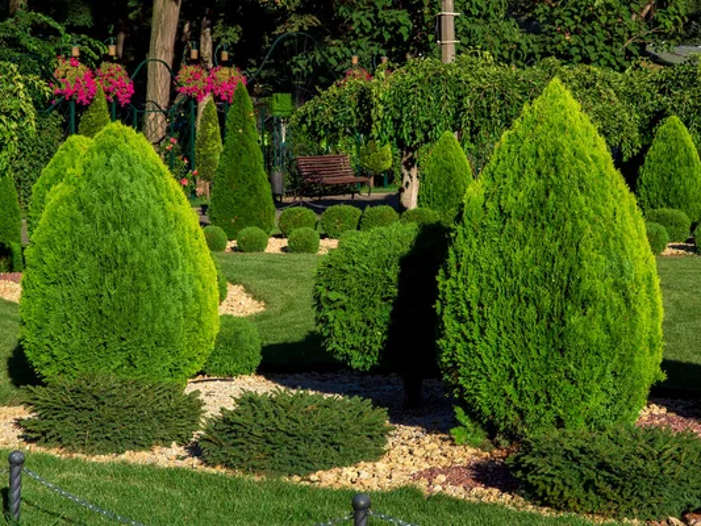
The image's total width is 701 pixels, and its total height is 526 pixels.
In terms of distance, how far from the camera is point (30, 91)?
22884mm

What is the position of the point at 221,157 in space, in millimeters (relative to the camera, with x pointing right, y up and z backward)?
(-2164, 1778, -19837)

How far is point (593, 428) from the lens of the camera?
713 cm

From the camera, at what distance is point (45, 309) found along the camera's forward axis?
861 centimetres

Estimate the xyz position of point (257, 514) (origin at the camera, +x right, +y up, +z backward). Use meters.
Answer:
(-0.49, -1.33, -6.25)

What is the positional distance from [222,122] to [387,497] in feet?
105

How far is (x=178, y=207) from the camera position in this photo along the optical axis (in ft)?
29.0

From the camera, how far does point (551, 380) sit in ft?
23.0

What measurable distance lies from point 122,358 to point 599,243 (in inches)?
141

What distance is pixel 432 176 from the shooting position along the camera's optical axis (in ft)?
64.3

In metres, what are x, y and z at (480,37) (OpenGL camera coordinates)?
(3.34, 5.78, -30.24)

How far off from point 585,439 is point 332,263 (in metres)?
2.94

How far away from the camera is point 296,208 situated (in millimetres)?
20973

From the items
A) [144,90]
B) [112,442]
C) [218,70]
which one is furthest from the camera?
[144,90]

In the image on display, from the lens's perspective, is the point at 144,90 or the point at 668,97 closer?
the point at 668,97

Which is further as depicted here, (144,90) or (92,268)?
(144,90)

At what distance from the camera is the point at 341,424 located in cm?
727

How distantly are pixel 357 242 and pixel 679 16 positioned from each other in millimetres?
27250

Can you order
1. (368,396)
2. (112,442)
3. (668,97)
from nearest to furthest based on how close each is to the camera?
(112,442) < (368,396) < (668,97)

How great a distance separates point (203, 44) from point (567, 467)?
1190 inches

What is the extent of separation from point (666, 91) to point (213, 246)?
10.2m

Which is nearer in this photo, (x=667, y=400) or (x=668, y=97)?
(x=667, y=400)

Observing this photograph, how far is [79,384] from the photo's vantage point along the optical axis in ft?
26.1
